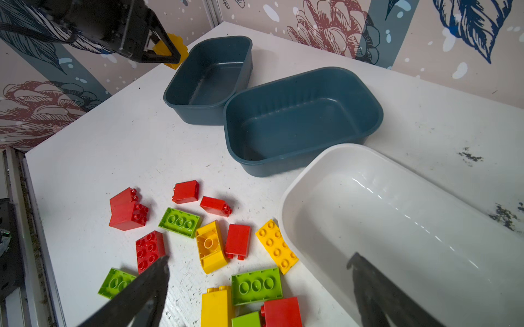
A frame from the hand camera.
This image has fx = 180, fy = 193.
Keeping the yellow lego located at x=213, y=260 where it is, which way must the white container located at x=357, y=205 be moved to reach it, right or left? left
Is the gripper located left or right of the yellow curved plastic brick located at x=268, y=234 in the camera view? left
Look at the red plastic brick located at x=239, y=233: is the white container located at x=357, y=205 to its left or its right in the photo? right
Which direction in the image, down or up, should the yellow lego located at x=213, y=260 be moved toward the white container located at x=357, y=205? up
